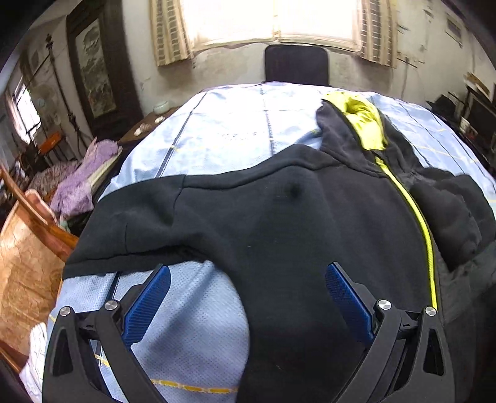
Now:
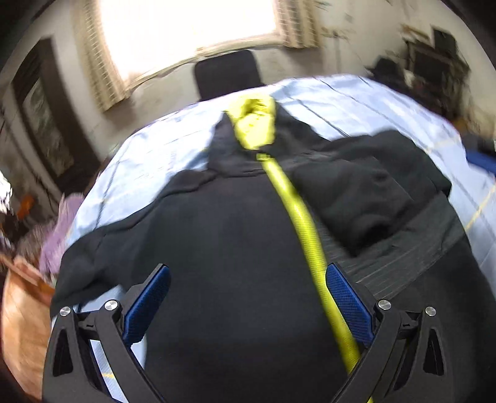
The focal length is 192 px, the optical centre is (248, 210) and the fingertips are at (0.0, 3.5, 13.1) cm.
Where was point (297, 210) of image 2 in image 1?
[423, 223]
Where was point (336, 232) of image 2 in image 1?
[444, 250]
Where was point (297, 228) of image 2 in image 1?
[425, 239]
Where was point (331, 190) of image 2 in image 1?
[445, 215]
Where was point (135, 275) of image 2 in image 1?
[253, 253]
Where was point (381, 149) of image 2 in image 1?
[465, 191]
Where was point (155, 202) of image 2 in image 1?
[271, 168]
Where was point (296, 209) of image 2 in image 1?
[423, 222]
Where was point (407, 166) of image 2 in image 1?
[480, 212]
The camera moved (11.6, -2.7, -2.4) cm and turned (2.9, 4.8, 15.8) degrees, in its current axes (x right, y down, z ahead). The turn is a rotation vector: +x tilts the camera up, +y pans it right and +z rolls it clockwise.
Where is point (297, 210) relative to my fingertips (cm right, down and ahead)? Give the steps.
Same point in image 1: (423, 223)
Lens distortion: too large to triangulate
Depth ≈ 16.9 cm
Right of the camera = (x - centre x) · depth / focal length = (297 - 248) · 16.9 / 192 = 4.3 cm
Down from the camera = (y - centre y) · depth / focal length = (210 - 210) · 16.9 / 192 = 0.0 cm
Offset = (right, down, depth) - fingertips = (4.3, 0.0, 16.9) - (0.0, 3.5, 13.1) = (4.3, -3.5, 3.8) cm
Between the fingers? no
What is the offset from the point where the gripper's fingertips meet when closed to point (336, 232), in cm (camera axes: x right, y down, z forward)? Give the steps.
Same point in image 1: (444, 250)
Lens distortion: too large to triangulate
Depth ≈ 15.0 cm
Right of the camera ≈ 7.5 cm
Down from the camera ≈ 1.9 cm
Offset = (right, down, depth) - fingertips = (7.5, 1.9, 15.0) - (0.0, 3.5, 13.1) = (7.5, -1.6, 1.9) cm
Between the fingers? no
